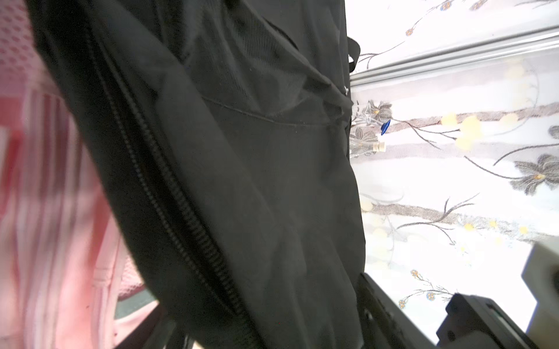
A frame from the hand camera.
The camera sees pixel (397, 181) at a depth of 626 mm.
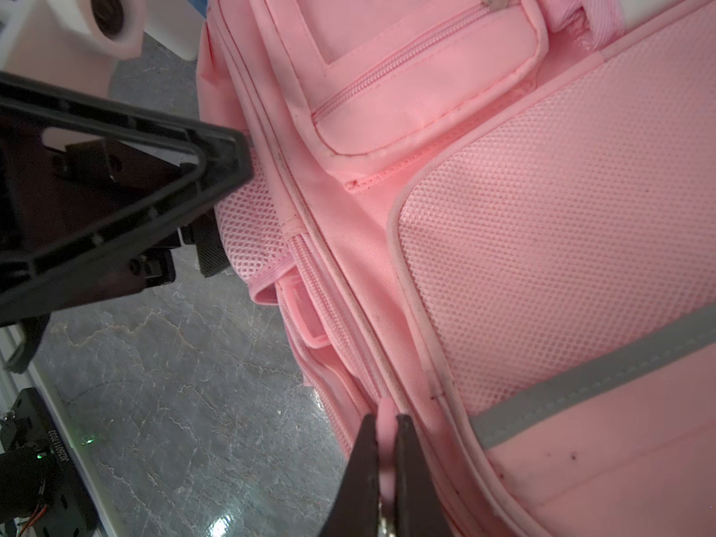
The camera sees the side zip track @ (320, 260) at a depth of 129 mm.
